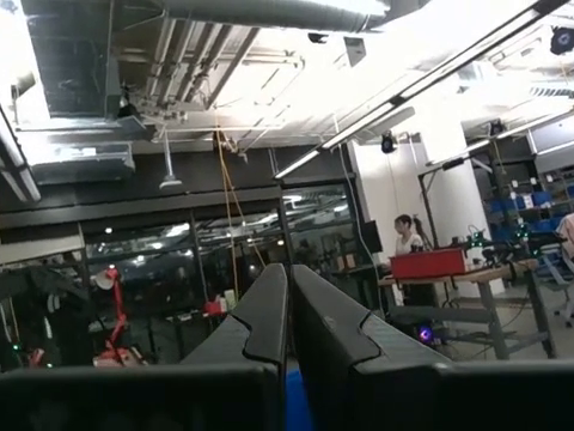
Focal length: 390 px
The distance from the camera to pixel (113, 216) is 464.4 cm.
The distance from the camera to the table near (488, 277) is 329.4 cm.
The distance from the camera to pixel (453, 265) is 350.1 cm.
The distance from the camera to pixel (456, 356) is 357.8 cm.
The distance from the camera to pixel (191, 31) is 286.6 cm.
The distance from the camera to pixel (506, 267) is 339.6 cm.
